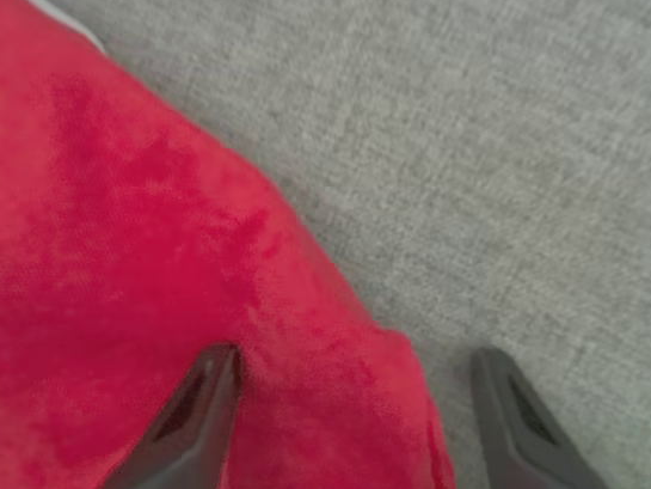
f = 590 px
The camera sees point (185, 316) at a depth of 106 mm.
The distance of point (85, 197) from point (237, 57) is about 37 mm.
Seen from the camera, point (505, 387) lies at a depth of 86 mm.
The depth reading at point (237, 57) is 106 mm.
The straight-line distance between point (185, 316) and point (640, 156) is 80 mm.
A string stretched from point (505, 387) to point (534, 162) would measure 36 mm.
